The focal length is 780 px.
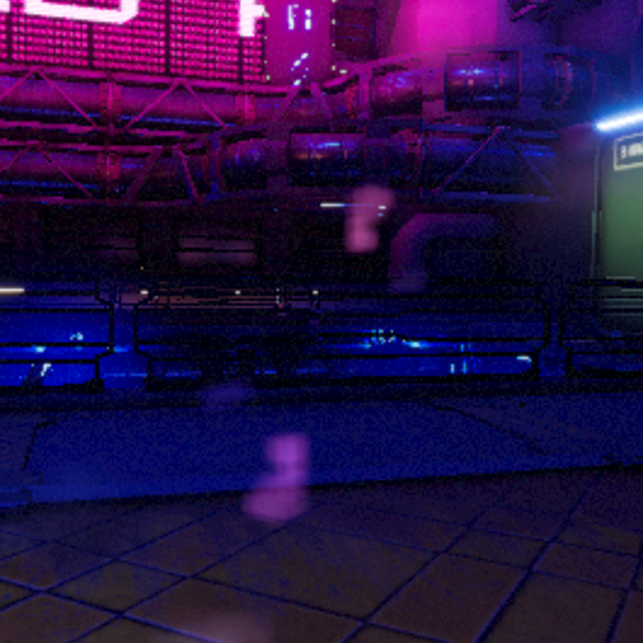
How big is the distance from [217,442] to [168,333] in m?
13.7

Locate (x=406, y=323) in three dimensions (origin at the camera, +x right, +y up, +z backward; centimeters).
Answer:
(243, -9, -2199)

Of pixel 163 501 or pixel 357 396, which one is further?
pixel 357 396

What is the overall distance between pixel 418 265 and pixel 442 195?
15.6ft

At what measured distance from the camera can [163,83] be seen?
28973 mm

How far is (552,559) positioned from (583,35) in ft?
92.8

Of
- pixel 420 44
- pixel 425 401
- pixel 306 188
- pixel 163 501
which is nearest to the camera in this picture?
pixel 163 501

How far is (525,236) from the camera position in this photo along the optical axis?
26.4 m

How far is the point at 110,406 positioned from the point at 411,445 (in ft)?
10.9

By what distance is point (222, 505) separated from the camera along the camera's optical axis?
180 inches

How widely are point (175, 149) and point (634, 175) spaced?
15.3 metres

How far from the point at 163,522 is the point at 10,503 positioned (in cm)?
89

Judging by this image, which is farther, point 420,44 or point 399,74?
point 420,44

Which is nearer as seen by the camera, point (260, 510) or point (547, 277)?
point (260, 510)

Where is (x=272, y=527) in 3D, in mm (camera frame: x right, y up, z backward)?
(-260, -1121, -4197)

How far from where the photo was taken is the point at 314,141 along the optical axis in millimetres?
22676

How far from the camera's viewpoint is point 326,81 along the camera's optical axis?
2906 centimetres

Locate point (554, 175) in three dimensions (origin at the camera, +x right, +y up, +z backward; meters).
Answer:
(7.24, 4.49, -24.03)

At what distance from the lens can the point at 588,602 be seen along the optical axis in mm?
3297

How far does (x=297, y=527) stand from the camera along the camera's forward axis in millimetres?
4204

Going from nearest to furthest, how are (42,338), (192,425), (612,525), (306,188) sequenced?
(612,525) < (192,425) < (42,338) < (306,188)

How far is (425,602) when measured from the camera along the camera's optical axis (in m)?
3.28

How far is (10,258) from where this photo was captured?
3097cm
